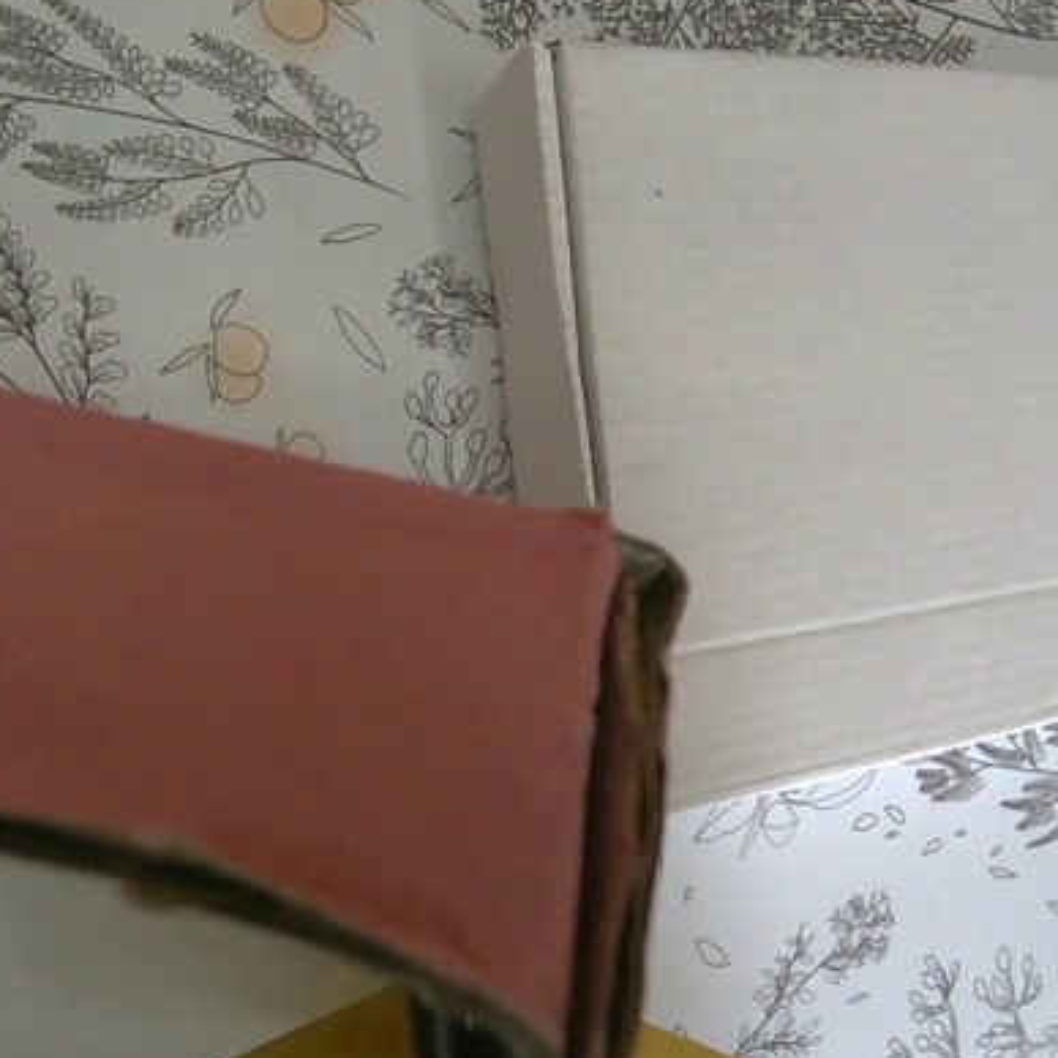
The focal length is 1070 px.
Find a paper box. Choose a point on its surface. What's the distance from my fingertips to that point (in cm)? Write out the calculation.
Where the fingertips would meet: at (468, 1043), depth ≈ 9.3 cm
Paper box: at (933, 353), depth ≈ 19.9 cm
Forward = object depth − fingertip depth = 19.9 − 9.3 = 10.6 cm
Right of the fingertips ≈ 8.9 cm
Down from the fingertips ≈ -8.9 cm
Total distance = √(forward² + right² + down²) = √(10.6² + 8.9² + (-8.9)²) = 16.5 cm
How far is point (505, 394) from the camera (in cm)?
20.2
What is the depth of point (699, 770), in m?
0.186
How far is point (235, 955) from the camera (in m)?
0.175
